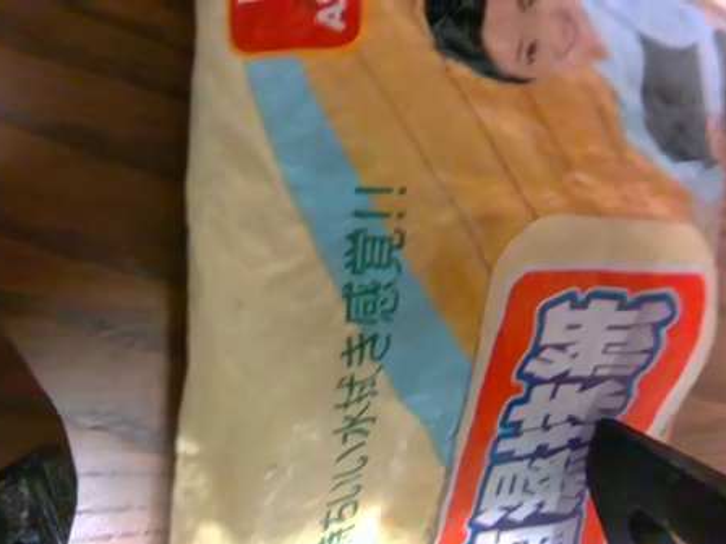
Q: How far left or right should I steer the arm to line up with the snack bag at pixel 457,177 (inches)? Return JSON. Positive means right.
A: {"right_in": 0.8}
